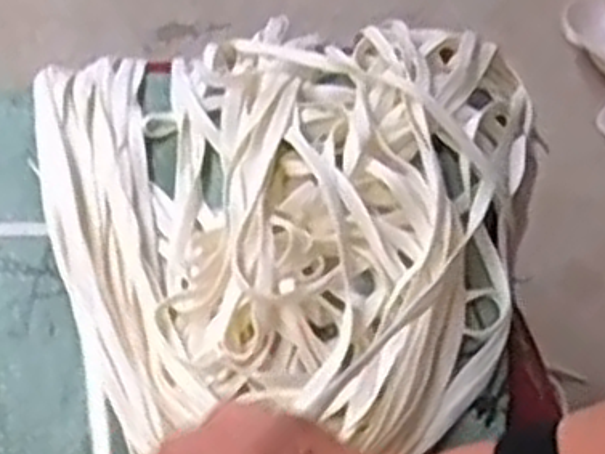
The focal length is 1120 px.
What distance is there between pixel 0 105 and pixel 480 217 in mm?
277

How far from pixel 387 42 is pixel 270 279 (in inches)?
6.94

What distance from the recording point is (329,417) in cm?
52.2

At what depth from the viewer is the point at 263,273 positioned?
1.746ft

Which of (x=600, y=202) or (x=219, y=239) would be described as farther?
(x=600, y=202)

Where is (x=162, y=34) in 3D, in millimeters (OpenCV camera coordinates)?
(-143, -197, 1151)

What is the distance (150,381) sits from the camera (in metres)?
0.54

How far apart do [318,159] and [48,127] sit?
0.507 feet

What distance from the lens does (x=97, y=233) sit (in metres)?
0.57

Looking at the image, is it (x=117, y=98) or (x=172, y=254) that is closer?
(x=172, y=254)

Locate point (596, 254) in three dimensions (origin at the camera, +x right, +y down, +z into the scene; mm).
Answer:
(249, 23, 947)

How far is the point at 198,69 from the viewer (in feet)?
2.12

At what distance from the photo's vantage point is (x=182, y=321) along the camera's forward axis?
0.55m

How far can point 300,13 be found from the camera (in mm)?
1185

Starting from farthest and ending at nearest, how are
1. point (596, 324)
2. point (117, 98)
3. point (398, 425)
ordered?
1. point (596, 324)
2. point (117, 98)
3. point (398, 425)

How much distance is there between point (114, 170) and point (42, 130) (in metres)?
0.05

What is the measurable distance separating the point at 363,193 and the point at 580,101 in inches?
21.98

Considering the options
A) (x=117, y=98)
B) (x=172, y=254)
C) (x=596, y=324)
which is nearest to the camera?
(x=172, y=254)

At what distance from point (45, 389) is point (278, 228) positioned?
0.14 metres

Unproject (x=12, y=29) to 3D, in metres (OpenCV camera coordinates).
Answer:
(-0.297, -0.202, 1.154)

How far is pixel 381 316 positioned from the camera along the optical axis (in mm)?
549

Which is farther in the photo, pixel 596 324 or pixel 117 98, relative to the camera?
pixel 596 324

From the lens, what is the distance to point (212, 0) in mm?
1173
